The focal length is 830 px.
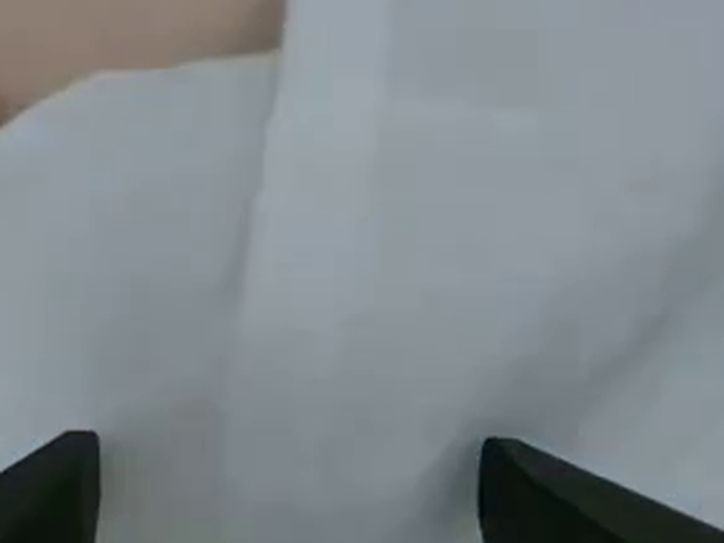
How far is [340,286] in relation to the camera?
0.407ft

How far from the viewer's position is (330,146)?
125 mm

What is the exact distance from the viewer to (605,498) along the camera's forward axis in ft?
0.290

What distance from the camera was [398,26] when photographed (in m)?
0.129

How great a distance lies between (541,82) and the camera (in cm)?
13.2

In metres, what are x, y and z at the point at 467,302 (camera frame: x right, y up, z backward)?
(0.015, -0.005, -0.128)

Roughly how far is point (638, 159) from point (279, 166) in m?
0.054

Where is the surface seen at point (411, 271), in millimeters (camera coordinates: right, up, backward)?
(7, 0, -126)

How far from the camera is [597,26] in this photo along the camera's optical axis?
0.441 ft

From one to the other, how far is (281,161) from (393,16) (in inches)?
1.09

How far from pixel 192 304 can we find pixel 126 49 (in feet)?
0.195

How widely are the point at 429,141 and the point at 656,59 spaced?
0.120ft

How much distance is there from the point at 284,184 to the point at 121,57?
0.055m

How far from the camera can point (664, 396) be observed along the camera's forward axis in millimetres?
147

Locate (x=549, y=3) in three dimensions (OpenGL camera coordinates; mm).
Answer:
(27, 40, -133)

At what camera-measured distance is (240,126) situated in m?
0.128

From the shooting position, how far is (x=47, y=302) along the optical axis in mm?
126

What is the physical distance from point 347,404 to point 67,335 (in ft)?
0.149
